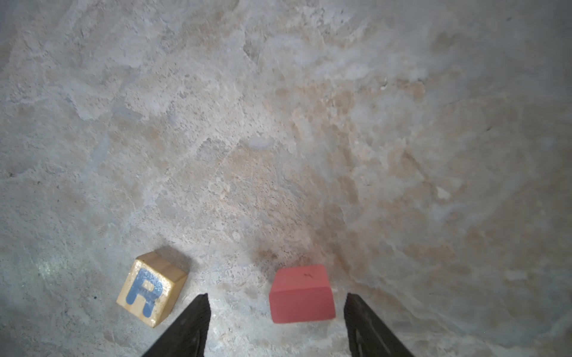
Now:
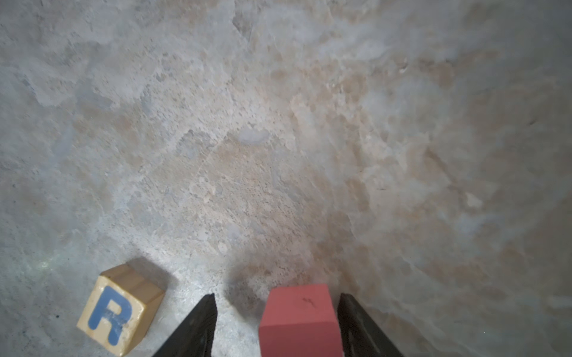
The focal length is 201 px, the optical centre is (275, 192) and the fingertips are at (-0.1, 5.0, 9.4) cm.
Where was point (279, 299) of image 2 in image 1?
[284, 275]
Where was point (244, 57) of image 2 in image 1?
[253, 77]
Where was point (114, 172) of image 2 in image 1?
[144, 174]
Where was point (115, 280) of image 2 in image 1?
[148, 263]
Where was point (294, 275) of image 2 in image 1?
[296, 257]
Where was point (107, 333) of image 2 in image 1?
[142, 307]
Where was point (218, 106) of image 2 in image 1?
[232, 118]
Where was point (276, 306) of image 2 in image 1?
[282, 279]
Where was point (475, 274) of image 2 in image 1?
[445, 254]
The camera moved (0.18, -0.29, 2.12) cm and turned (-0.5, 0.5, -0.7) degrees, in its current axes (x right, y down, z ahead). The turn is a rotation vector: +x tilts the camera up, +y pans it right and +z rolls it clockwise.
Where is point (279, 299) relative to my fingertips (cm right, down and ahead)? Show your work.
In image 1: (284, 275)
Lens distortion: small
Without the rotation = (284, 275) rotated by (0.5, -0.5, 0.7) degrees = (281, 273)
Parallax in y = 273 - 299 = -26 px
Pixels from centre = 273 - 192 = 81 px
Depth = (focal length × move down - pixels from centre × move ahead) / parallax = (201 × (-0.29) - 81 × 2.12) / (-26) = (-58.29 - 171.72) / (-26) = -230.01 / (-26) = 8.8 cm
Right of the camera ≈ 0.2 cm
Down from the camera ≈ 4.4 cm
Offset = (right, down, depth) - fingertips = (0.2, 4.4, 8.8) - (-0.1, 5.0, 9.4) = (0.3, -0.6, -0.6) cm
Would closing now pinch that exact spot? yes
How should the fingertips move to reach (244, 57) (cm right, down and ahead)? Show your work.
In image 1: (253, 77)
Lens distortion: small
Without the rotation = (253, 77) rotated by (0.5, -0.5, 0.7) degrees = (253, 74)
Parallax in y = 74 - 57 = 17 px
Pixels from centre = 74 - 192 = -118 px
Depth = (focal length × move down - pixels from centre × move ahead) / parallax = (201 × (-0.29) - (-118) × 2.12) / 17 = (-58.29 - (-250.16)) / 17 = 191.87 / 17 = 11.3 cm
Right of the camera ≈ -1.8 cm
Down from the camera ≈ -7.1 cm
Offset = (right, down, depth) - fingertips = (-1.8, -7.1, 11.3) - (-0.1, 5.0, 9.4) = (-1.7, -12.1, 1.9) cm
Would closing now pinch that exact spot? no
